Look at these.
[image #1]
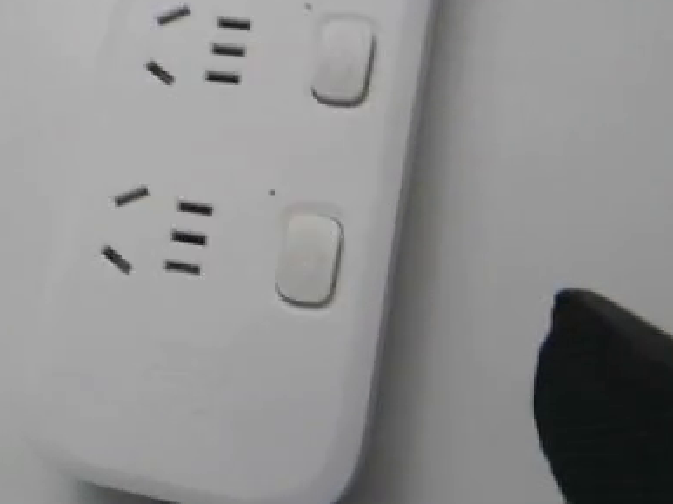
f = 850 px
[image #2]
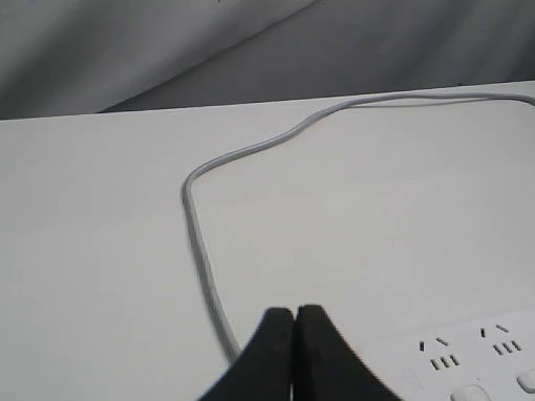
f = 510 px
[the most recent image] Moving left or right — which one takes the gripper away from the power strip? left
